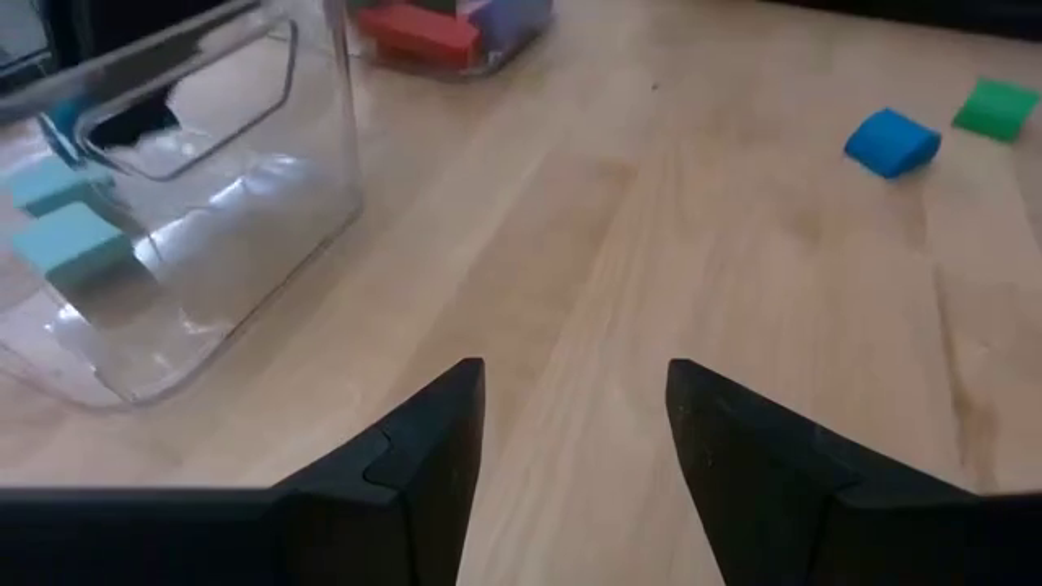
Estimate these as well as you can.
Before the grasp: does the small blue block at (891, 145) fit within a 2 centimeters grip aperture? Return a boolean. false
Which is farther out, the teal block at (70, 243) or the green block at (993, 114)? the green block
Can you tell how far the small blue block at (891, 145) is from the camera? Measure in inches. 10.5 inches
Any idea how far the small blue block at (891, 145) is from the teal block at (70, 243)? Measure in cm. 37.4 centimeters
